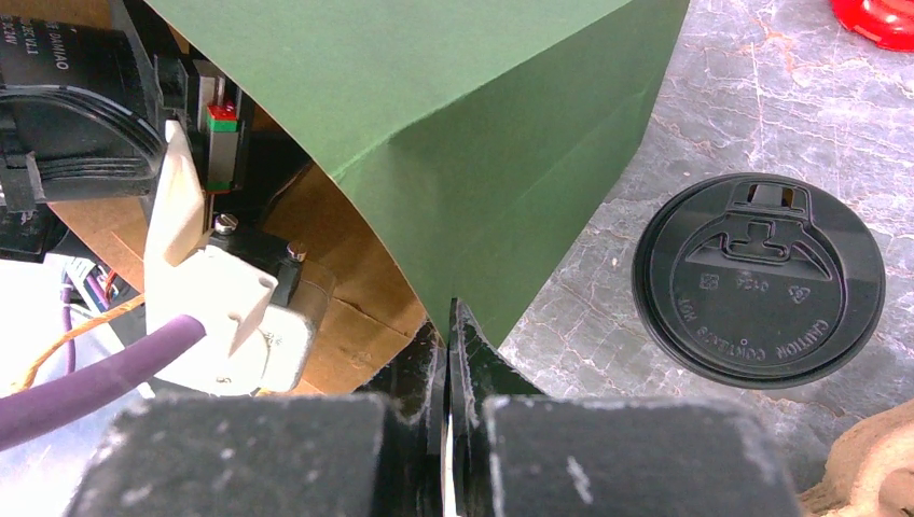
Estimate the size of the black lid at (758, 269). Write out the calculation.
Actual span ~ 8.5 cm
Edges: (758, 173), (758, 388)
Apparent span = 388 - 173 = 215 px
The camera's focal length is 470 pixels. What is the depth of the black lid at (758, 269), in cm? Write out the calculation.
Depth = focal length * actual span / apparent span = 470 * 8.5 / 215 = 18.6 cm
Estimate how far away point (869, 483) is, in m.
0.20
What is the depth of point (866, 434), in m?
0.21
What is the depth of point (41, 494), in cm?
47.0
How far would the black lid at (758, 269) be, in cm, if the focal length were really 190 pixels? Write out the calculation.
Depth = focal length * actual span / apparent span = 190 * 8.5 / 215 = 7.5 cm
